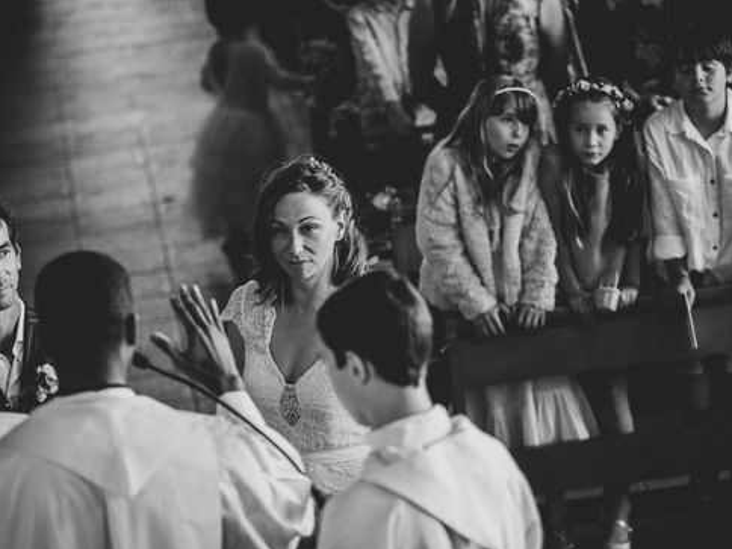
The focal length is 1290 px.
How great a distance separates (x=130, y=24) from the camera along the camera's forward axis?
10416 millimetres

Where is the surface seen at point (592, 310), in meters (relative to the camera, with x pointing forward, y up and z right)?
(4.05, -0.11, 0.71)

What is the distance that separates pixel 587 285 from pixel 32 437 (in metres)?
2.18

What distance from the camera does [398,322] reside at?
102 inches

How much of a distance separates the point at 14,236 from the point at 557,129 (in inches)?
69.5

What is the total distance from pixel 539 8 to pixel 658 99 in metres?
0.62

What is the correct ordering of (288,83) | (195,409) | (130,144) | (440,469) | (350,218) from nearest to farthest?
1. (440,469)
2. (350,218)
3. (195,409)
4. (288,83)
5. (130,144)

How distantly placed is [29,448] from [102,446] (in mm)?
147

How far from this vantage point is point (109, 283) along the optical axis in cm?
266

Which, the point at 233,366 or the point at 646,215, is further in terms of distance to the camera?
the point at 646,215

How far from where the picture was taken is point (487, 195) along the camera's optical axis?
13.9 feet

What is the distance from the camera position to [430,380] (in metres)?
4.88

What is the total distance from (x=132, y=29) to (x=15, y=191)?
263 centimetres

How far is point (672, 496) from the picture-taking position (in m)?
4.28

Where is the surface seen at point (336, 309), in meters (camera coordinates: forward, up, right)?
(2.63, -0.07, -0.06)

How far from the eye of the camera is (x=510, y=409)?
4.25 meters

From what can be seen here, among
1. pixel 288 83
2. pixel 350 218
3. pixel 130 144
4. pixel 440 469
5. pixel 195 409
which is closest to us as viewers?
pixel 440 469

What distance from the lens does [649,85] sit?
5519mm

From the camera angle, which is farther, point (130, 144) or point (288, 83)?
point (130, 144)

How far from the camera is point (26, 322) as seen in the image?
378 centimetres

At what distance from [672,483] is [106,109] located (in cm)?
567

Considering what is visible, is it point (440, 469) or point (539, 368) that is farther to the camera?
point (539, 368)

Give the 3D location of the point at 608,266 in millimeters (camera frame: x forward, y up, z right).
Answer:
(4246, 25, 801)
